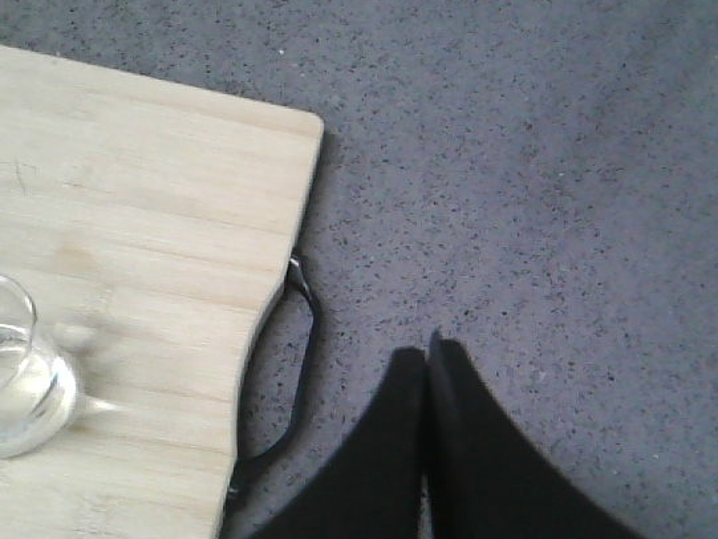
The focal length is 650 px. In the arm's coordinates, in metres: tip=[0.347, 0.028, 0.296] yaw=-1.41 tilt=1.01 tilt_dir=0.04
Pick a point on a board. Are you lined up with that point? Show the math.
Board: pixel (154, 195)
Where the gripper would land if lowered vertically: below the picture
Error right in the picture ≈ -0.100 m
Error up in the picture ≈ 0.149 m
Picture right, in the arm's axes = (cos(yaw), sin(yaw)) = (cos(-1.41), sin(-1.41)) = (0.160, -0.987)
Picture up, in the arm's axes = (-sin(yaw), cos(yaw)) = (0.987, 0.160)
Move = error right * picture right + error up * picture up = -0.100 * (0.160, -0.987) + 0.149 * (0.987, 0.160) = (0.131, 0.123) m
New position = tip + move = (0.347, 0.028) + (0.131, 0.123) = (0.478, 0.151) m
Distance to move = sqrt(0.131^2 + 0.123^2) = 0.180 m
Lined up (within 0.02 m)? 0.180 >= 0.02, so no
